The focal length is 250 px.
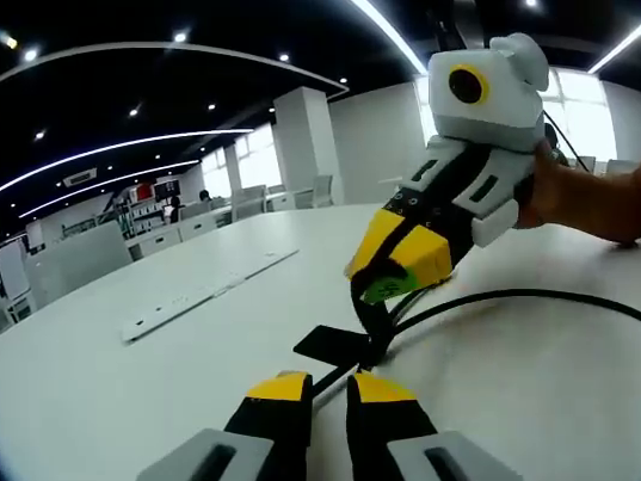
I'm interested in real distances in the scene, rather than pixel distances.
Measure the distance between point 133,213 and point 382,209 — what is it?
618.8 centimetres

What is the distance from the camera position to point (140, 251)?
5.831 feet

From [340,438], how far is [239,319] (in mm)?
160

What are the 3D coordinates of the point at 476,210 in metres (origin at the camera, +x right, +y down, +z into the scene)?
(0.079, -0.016, 0.110)

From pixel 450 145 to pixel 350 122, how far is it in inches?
213.69

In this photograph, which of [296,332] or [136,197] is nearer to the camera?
[296,332]

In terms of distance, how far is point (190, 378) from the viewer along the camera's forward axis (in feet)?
0.475

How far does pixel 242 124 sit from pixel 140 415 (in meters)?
6.234

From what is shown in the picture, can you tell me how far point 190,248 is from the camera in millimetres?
661

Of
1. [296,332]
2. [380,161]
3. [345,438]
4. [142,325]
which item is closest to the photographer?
[345,438]

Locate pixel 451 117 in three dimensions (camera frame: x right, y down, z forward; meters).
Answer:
(0.084, -0.081, 0.133)

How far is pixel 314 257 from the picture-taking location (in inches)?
14.44

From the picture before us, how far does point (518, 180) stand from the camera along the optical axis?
0.105 meters

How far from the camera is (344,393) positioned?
120mm

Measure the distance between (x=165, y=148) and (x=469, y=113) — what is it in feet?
22.438

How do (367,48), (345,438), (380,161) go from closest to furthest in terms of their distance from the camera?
1. (345,438)
2. (367,48)
3. (380,161)

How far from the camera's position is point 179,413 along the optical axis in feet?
0.364

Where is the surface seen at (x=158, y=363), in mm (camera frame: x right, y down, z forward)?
(-139, 102, 163)

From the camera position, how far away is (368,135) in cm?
484.4

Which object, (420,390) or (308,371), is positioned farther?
(308,371)

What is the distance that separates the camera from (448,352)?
0.428ft

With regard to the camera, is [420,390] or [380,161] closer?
[420,390]

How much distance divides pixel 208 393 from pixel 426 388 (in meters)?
0.134
